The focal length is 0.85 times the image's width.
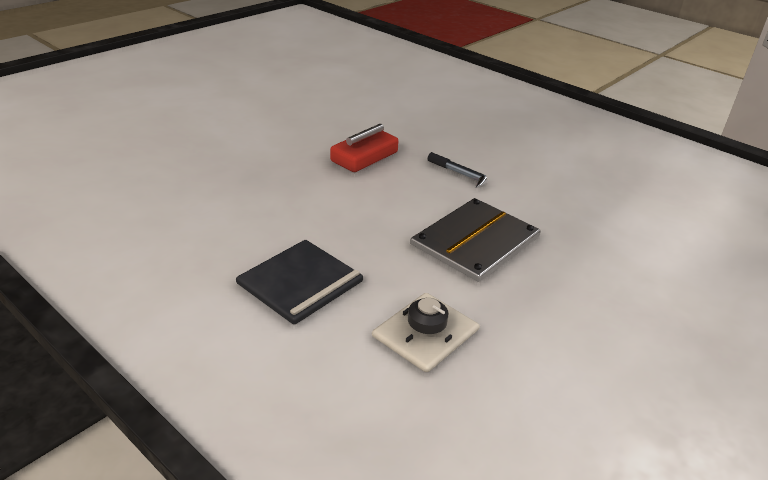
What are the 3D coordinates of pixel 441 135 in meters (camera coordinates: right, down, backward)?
(0.122, -0.221, -1.393)

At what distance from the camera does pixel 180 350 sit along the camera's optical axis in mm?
853

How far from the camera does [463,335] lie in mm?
887

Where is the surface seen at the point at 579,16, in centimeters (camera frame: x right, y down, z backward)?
(148.6, -169.9, -499.8)

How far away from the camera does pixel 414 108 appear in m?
1.495

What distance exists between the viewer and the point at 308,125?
4.585 ft

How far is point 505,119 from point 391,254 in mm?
582

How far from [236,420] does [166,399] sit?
0.303 feet

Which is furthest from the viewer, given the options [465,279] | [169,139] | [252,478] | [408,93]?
[408,93]

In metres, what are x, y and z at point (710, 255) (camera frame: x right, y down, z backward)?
(0.541, 0.026, -1.089)

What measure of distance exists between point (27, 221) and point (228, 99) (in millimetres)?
555

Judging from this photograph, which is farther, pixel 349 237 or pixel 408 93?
pixel 408 93

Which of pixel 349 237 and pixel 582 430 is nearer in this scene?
pixel 582 430

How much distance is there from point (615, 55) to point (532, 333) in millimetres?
3903

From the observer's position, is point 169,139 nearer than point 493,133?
Yes

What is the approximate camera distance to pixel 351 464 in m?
0.728

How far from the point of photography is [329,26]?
192.7cm

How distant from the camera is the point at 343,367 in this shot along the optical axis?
844 millimetres

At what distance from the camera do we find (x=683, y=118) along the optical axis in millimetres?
3572

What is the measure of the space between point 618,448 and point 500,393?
14.8 centimetres

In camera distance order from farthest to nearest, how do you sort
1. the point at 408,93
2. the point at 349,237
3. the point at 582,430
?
the point at 408,93
the point at 349,237
the point at 582,430

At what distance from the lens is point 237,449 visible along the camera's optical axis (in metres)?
0.736

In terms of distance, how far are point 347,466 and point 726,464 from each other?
434 mm
